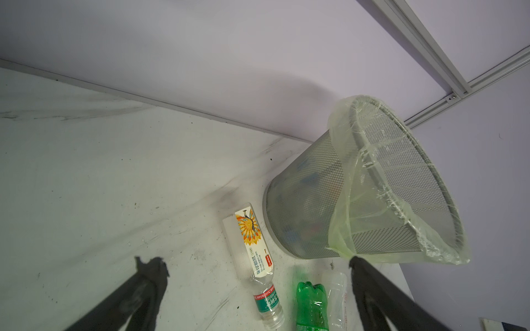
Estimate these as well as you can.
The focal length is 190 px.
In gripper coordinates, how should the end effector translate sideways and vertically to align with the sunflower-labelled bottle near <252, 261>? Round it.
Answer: Left 1 inch; down 8 inches
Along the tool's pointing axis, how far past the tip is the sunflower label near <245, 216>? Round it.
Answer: 8 inches
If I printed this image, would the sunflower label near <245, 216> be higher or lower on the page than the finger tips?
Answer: Higher
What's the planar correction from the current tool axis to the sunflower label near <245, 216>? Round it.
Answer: Left 1 inch; down 6 inches
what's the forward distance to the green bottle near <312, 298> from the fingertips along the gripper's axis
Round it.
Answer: 6 inches
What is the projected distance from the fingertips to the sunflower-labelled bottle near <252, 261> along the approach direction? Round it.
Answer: 6 inches
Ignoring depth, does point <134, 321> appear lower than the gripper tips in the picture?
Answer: Yes
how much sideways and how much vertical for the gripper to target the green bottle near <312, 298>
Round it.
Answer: Right 4 inches; down 12 inches
